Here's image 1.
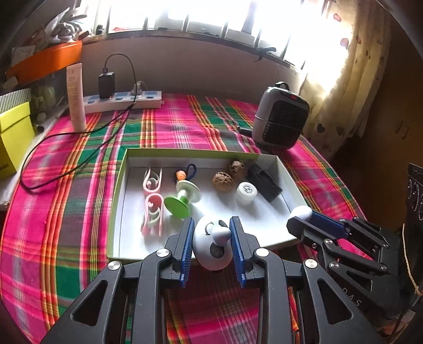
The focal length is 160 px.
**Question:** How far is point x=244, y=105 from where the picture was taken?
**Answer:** 52 cm

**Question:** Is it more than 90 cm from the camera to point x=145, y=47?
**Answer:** no

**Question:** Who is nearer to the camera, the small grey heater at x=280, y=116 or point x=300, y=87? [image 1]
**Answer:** the small grey heater at x=280, y=116

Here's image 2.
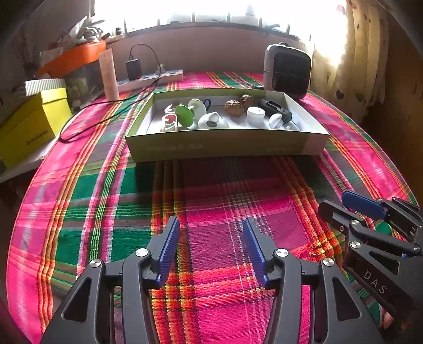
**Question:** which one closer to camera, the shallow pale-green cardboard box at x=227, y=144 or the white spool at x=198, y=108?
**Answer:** the shallow pale-green cardboard box

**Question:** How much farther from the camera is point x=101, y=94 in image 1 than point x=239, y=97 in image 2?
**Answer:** 4 cm

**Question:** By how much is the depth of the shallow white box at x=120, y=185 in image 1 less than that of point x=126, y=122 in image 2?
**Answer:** 7 cm

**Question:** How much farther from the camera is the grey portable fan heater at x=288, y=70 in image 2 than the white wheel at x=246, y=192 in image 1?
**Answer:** 6 cm

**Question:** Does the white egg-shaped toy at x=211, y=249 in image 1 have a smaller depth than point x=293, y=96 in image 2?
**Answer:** yes

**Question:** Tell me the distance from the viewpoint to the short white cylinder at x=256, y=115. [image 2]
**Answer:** 22 cm

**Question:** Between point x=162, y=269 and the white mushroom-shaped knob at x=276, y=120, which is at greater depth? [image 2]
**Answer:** the white mushroom-shaped knob at x=276, y=120

